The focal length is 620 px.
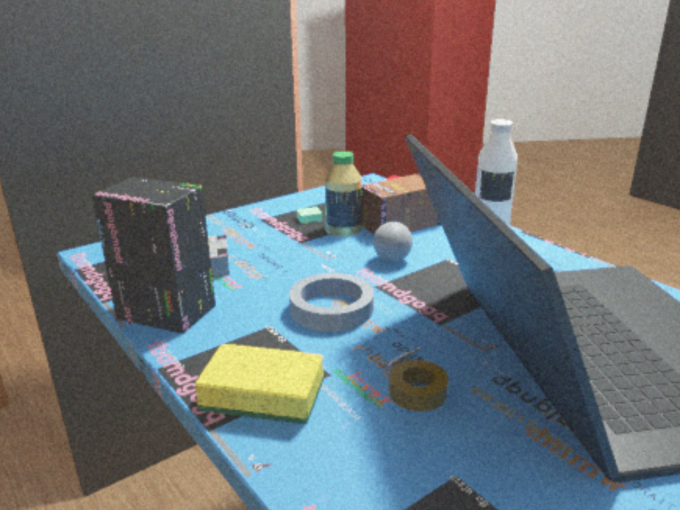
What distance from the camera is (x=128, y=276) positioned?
27.95 inches

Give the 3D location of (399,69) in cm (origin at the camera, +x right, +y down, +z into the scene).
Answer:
(26.3, -81.8, 274.3)

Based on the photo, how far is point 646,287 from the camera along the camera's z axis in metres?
0.78

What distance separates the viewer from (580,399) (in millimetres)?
468

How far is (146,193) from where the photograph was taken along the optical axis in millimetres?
685

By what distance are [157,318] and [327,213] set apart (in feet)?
1.12

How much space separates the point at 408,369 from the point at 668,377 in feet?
0.85

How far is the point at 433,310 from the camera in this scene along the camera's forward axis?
760 millimetres

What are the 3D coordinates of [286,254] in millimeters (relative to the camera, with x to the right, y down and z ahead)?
(-78, -1, 912)

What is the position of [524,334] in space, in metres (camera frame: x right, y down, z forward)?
(0.170, 0.073, 0.568)

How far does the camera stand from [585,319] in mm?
711

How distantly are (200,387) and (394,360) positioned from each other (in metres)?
0.20

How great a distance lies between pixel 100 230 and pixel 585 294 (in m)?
0.58

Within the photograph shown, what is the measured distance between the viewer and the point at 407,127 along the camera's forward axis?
280.0 cm

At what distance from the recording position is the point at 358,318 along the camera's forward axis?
2.374ft

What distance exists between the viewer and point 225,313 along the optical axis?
0.76 meters
